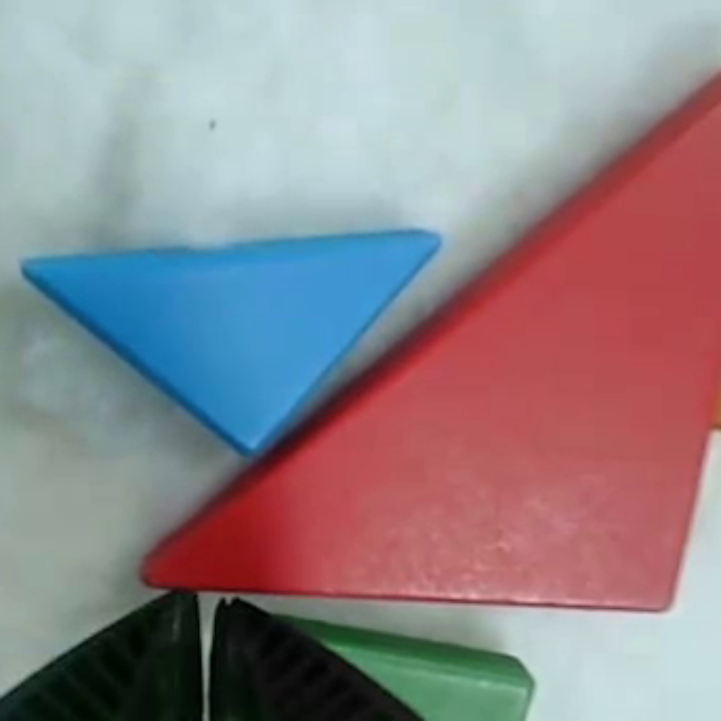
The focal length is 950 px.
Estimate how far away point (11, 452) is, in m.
0.12
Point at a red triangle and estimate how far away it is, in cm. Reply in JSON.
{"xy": [513, 459], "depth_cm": 11.9}
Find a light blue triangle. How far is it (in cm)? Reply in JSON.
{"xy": [234, 328], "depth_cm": 10.9}
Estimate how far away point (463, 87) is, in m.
0.11
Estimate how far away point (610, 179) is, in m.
0.11
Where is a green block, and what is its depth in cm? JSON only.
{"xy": [471, 694], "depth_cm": 12.7}
